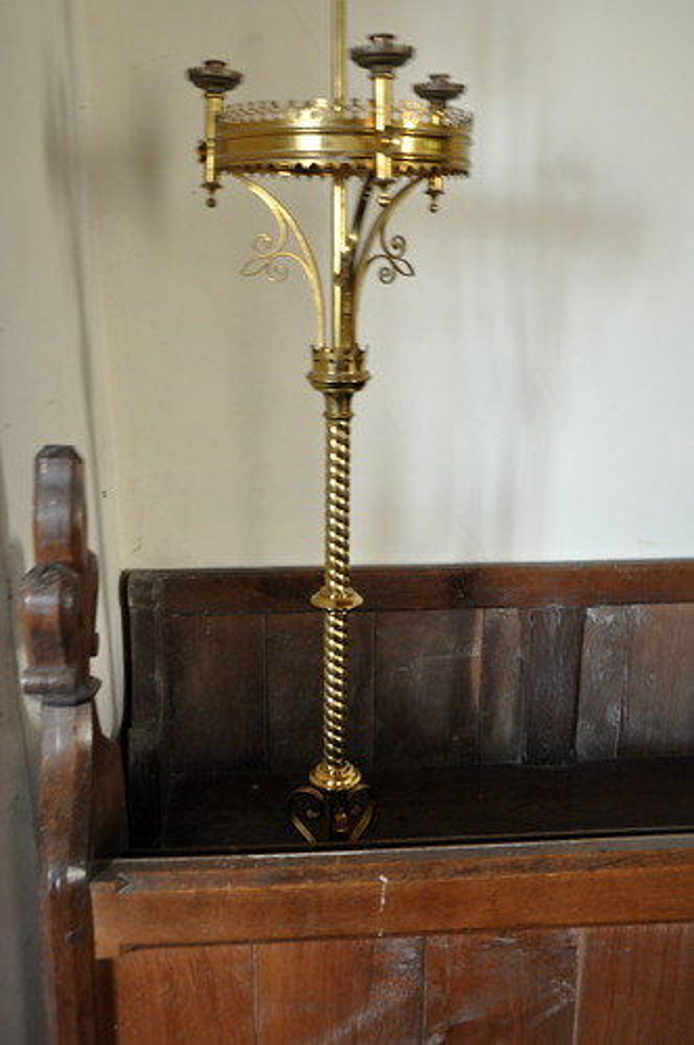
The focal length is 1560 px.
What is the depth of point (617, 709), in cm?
332.3
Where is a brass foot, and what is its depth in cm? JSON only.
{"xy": [331, 814], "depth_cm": 286.7}
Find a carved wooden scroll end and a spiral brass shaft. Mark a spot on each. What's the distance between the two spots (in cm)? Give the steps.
Carved wooden scroll end: pixel (59, 586), depth ≈ 206.7 cm
Spiral brass shaft: pixel (335, 563), depth ≈ 276.4 cm
Gap in the image plane ≈ 36.0 cm
Depth gap = 276.4 - 206.7 = 69.7 cm
Distance = √(gap in the image plane² + depth gap²) = √(36.0² + 69.7²) = 78.4 cm
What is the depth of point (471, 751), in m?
3.327
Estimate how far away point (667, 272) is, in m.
3.188
